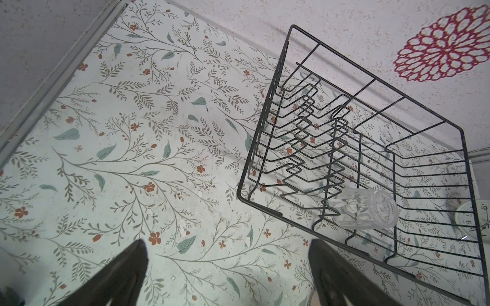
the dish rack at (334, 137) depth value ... 40.1 centimetres.
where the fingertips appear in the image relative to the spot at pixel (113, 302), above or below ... Above.
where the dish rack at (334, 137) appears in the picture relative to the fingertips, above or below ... Above.
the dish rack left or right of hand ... Right.
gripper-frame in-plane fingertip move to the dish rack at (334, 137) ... Right 24.9 centimetres and down 6.4 centimetres.
